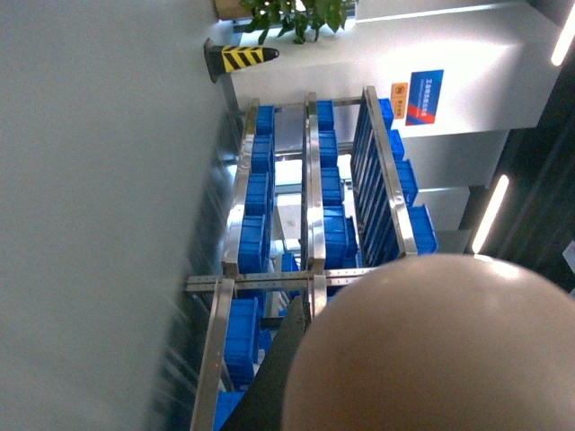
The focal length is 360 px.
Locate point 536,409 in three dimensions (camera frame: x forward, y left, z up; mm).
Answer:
(61, -41, -32)

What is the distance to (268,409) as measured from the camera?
82 millimetres

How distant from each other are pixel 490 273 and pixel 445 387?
0.094ft

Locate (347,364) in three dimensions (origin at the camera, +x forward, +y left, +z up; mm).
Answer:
(74, -10, -29)

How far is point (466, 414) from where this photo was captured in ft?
0.207

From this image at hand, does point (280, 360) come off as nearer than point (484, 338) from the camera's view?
No

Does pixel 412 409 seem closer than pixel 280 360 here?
Yes

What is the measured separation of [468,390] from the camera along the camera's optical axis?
0.065 metres

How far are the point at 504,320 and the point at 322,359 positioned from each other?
0.125 ft

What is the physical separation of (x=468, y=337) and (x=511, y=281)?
1.8 cm

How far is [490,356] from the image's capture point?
6.7 cm

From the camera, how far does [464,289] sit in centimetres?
7.7

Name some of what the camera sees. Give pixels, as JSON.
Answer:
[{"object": "metal shelf", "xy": [310, 206]}]

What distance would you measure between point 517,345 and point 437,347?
1.4cm

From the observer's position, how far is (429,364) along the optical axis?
2.68 inches

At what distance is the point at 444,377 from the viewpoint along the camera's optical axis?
0.218 ft

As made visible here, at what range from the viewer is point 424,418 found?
6.4 cm
